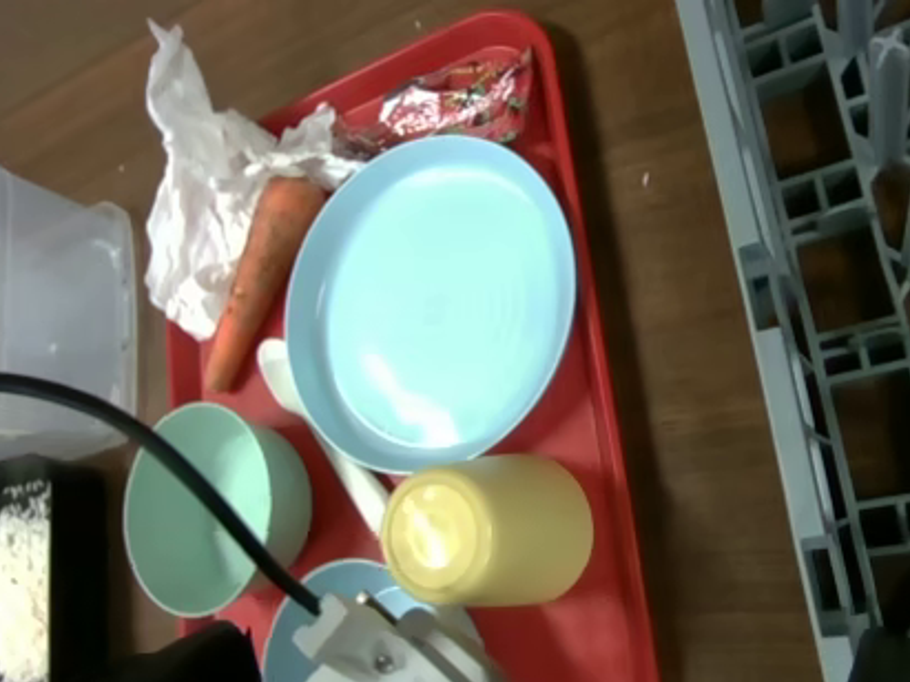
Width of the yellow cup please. 6.2 centimeters.
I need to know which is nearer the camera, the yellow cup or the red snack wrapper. The yellow cup.
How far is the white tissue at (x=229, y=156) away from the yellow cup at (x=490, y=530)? 29.5 centimeters.
